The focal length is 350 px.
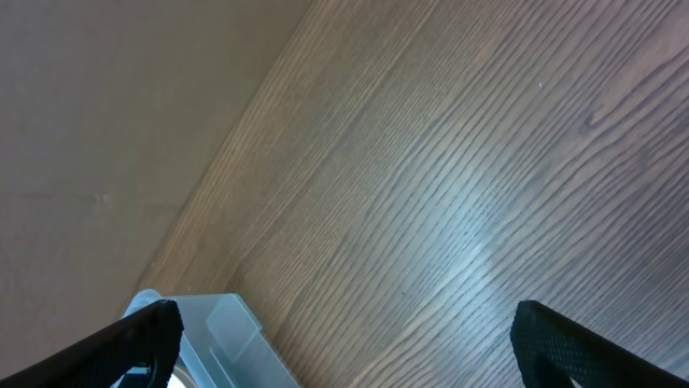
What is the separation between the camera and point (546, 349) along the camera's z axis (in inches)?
3.11

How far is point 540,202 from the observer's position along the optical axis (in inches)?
13.00

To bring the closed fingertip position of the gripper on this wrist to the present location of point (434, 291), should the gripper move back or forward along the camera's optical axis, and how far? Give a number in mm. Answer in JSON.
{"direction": "forward", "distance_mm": 275}

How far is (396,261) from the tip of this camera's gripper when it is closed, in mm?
307

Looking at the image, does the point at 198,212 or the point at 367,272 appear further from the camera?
the point at 198,212

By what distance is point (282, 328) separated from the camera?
458mm

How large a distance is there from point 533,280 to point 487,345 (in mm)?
78

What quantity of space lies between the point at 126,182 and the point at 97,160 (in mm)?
53

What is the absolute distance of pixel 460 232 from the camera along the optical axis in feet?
1.190

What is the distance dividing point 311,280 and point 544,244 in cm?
26.4

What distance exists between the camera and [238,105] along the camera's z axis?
0.515 metres

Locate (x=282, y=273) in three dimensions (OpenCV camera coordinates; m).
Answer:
(-0.078, 0.107, 0.466)

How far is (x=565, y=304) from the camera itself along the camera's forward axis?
1.027 feet

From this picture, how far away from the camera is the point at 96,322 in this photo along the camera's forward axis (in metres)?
0.604

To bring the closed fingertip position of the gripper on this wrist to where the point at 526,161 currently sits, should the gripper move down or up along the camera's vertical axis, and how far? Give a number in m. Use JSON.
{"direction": "up", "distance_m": 0.066}

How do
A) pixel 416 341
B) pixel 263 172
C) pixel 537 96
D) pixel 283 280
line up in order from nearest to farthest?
pixel 537 96 < pixel 416 341 < pixel 283 280 < pixel 263 172

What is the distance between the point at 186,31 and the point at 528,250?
43.8 centimetres

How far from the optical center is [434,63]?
39.2cm

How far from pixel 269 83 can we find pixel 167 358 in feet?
1.533

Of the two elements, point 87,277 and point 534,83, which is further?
point 87,277

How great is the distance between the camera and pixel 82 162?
0.417 m

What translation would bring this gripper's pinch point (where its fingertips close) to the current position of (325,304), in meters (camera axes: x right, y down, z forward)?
(-0.019, 0.103, 0.336)

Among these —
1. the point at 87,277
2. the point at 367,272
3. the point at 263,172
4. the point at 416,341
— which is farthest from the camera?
the point at 87,277

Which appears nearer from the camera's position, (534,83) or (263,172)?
(534,83)

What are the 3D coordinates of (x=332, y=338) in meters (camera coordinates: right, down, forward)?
(-0.011, 0.177, 0.422)

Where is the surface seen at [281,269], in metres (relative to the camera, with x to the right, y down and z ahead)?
(-0.080, 0.103, 0.467)

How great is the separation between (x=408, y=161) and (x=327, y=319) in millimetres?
214
